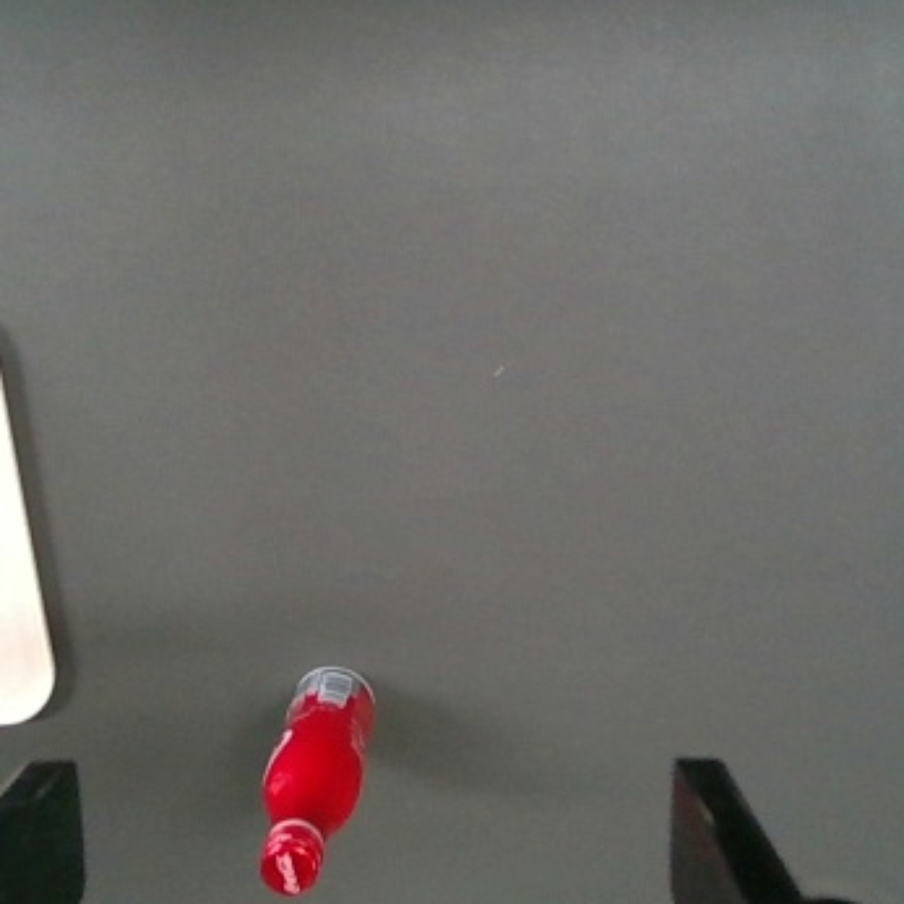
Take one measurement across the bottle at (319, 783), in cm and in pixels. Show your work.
Actual size ≈ 5.1 cm
Edges: (267, 766), (358, 796)
Size in the image = sqrt((358 - 267)^2 + (796 - 766)^2) = 96 px
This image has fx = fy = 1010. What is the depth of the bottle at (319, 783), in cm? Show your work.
Distance = focal length * actual size / size in the image = 1010 * 5.1 / 96 = 53.7 cm
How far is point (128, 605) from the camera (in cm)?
64.1
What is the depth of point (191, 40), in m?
0.591
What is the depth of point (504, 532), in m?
0.633
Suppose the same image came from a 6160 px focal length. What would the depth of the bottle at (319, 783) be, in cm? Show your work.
Distance = focal length * actual size / size in the image = 6160 * 5.1 / 96 = 327.2 cm
